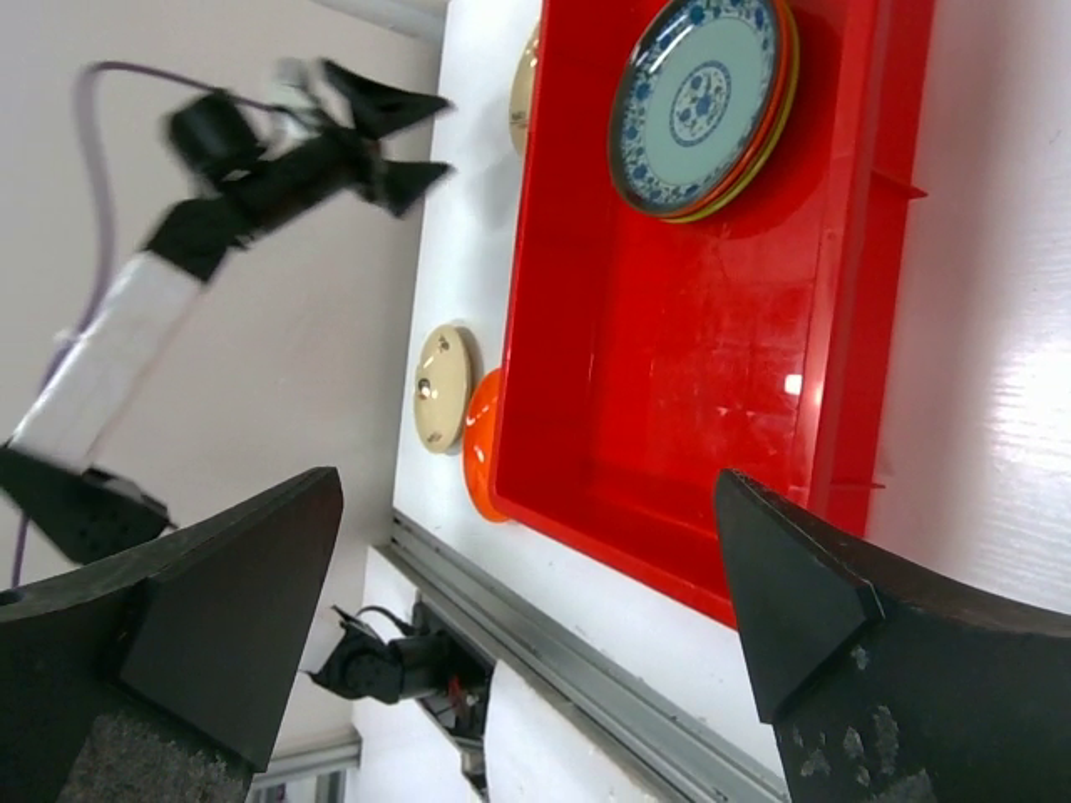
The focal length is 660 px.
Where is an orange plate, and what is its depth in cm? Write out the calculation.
Location: (477, 442)
Endpoints: (479, 384), (487, 520)
Size in pixels = sqrt((487 - 479)**2 + (520 - 384)**2) = 136 px
True size ~ 13.9 cm
Distance = focal length * true size / size in pixels = 660 * 13.9 / 136 = 67.5 cm
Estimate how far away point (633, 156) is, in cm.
47.0
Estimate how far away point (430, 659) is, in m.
0.69
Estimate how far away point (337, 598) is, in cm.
95.0
